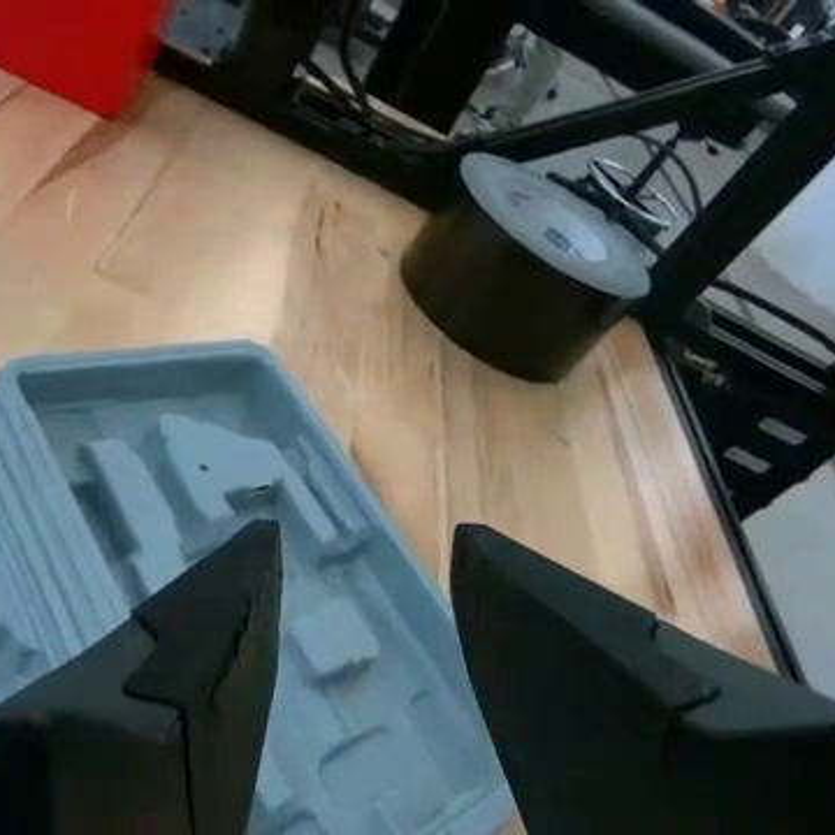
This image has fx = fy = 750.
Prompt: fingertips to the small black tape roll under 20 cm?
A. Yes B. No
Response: B. No

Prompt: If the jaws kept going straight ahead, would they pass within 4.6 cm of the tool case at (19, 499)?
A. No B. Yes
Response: A. No

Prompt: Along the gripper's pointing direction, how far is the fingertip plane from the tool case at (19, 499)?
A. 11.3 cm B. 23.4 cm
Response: A. 11.3 cm

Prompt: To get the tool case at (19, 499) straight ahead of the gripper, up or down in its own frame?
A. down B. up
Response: A. down

